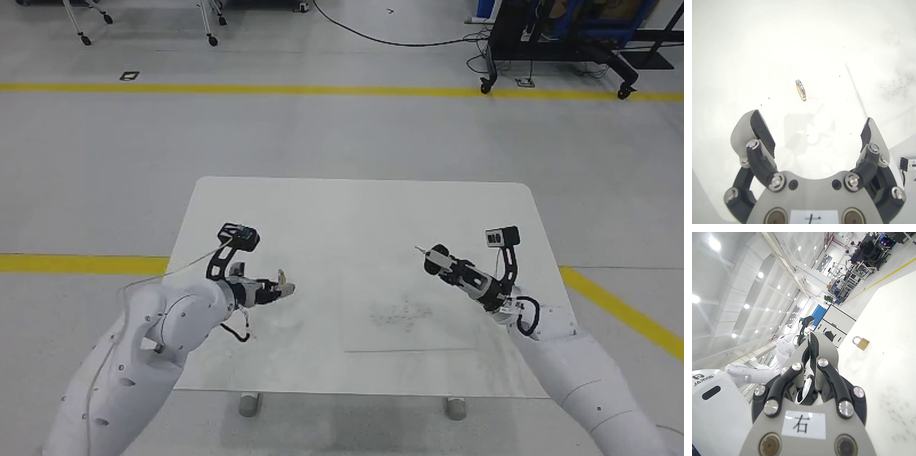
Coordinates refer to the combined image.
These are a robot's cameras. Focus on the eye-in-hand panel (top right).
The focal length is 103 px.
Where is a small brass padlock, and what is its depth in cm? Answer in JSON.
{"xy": [800, 90], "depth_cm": 23.0}
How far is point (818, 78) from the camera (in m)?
0.27
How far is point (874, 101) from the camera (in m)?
0.29
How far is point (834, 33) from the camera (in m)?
0.27
